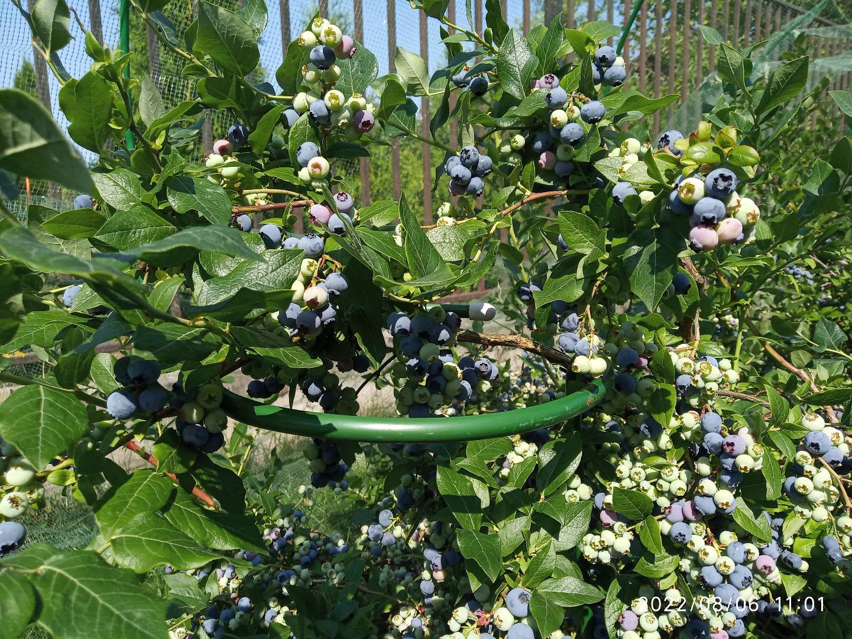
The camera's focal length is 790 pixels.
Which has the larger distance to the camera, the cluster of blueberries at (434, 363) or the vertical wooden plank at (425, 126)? vertical wooden plank
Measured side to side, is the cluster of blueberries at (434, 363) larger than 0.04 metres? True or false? true
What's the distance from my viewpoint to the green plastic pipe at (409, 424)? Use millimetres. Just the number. 553
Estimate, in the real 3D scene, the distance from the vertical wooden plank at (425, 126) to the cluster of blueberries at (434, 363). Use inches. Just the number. 71.5
